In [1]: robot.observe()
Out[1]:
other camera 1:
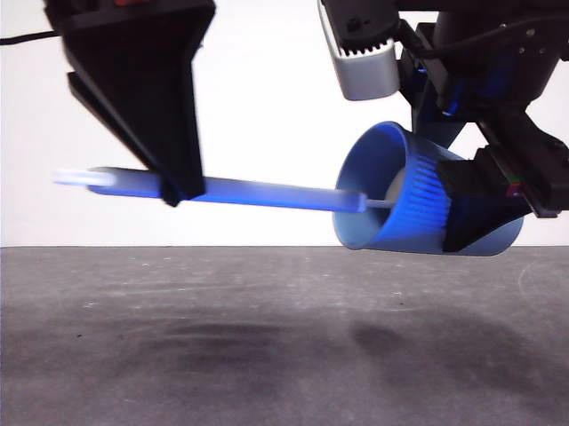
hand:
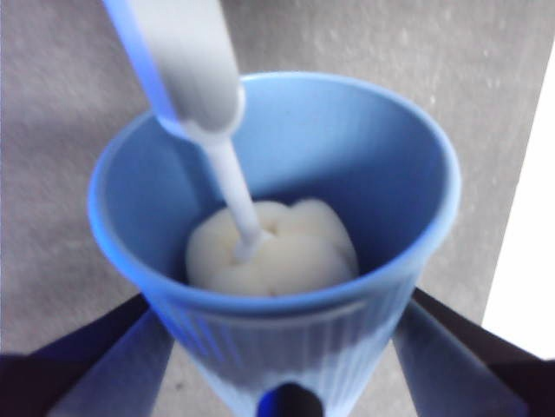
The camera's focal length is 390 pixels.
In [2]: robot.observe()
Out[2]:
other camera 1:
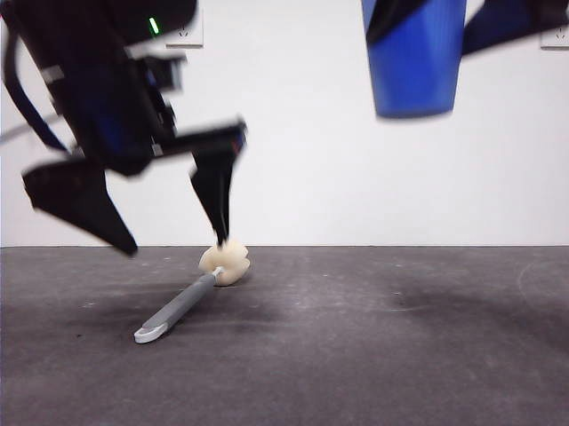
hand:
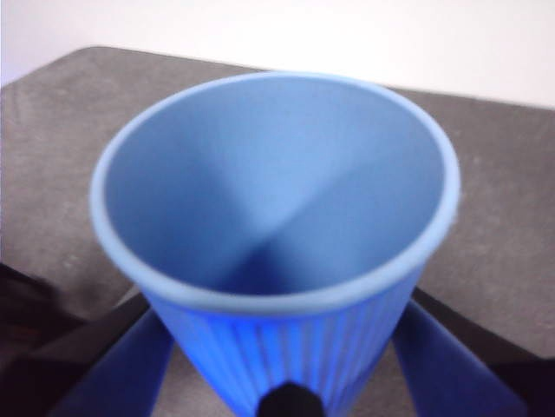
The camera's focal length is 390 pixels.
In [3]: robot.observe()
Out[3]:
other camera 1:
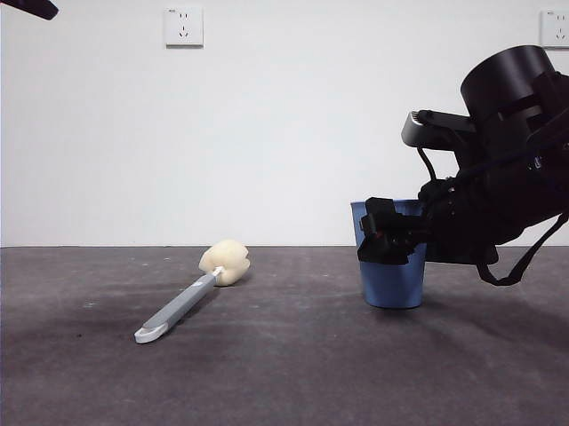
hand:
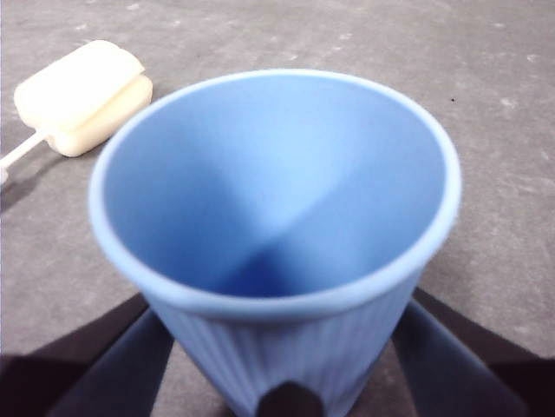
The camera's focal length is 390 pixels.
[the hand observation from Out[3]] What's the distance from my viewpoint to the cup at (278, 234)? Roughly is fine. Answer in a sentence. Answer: From where the picture was taken, the cup at (278, 234) is about 5 inches away.
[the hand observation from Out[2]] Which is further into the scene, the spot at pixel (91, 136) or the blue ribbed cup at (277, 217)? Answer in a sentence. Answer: Of the spot at pixel (91, 136) and the blue ribbed cup at (277, 217), the camera is farther from the spot at pixel (91, 136).
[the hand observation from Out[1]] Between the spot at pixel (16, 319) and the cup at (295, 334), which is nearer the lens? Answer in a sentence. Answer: In the comparison between the cup at (295, 334) and the spot at pixel (16, 319), the closer to the camera is the cup at (295, 334).
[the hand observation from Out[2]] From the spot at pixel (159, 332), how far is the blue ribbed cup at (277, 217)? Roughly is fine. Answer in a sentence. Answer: The vector from the spot at pixel (159, 332) to the blue ribbed cup at (277, 217) has a length of 2 inches.
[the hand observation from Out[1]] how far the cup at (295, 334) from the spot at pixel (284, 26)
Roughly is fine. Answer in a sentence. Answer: The 3D distance between the cup at (295, 334) and the spot at pixel (284, 26) comes to 8 inches.
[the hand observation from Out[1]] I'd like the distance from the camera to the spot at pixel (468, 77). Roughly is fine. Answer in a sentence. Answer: The spot at pixel (468, 77) appears at a camera distance of 16 inches.
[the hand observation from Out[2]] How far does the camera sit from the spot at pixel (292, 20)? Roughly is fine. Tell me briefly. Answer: The spot at pixel (292, 20) sits 27 inches from the camera.
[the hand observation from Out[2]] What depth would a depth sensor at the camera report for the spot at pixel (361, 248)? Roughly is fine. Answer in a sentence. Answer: Relative to the camera, the spot at pixel (361, 248) sits at a depth of 5 inches.
